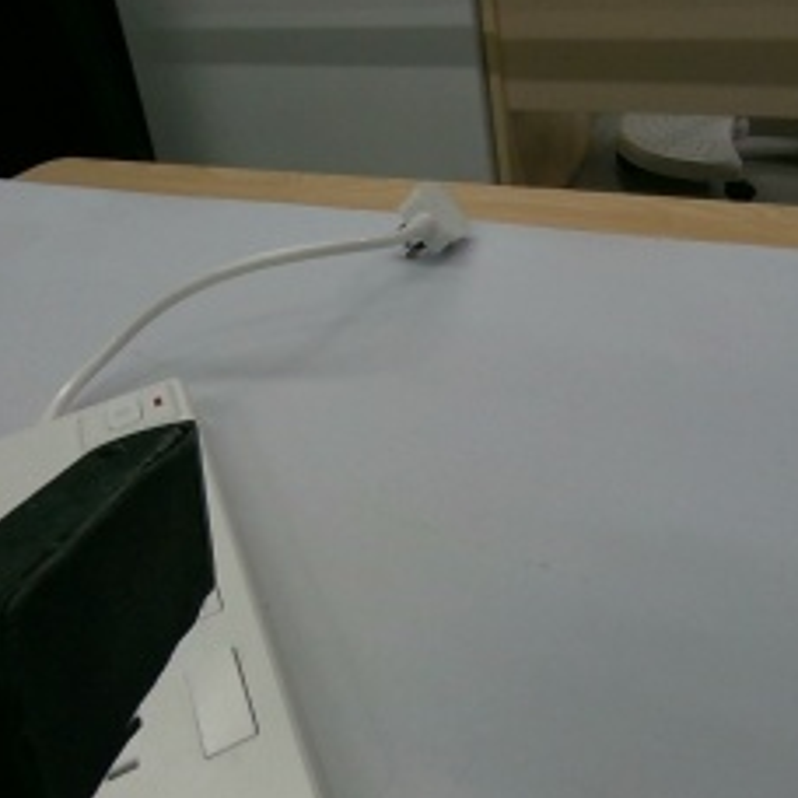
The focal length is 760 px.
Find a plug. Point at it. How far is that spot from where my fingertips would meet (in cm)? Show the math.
Where the fingertips would meet: pixel (545, 443), depth ≈ 11.2 cm
Plug: pixel (432, 215), depth ≈ 40.7 cm
Forward = object depth − fingertip depth = 40.7 − 11.2 = 29.5 cm
Right of the fingertips ≈ -3.7 cm
Down from the fingertips ≈ -10.4 cm
Straight-line distance = √(forward² + right² + down²) = √(29.5² + (-3.7)² + (-10.4)²) = 31.5 cm
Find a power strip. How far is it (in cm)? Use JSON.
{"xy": [211, 761], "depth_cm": 18.6}
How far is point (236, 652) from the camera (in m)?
0.210
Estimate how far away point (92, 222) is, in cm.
53.2
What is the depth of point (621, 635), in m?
0.226
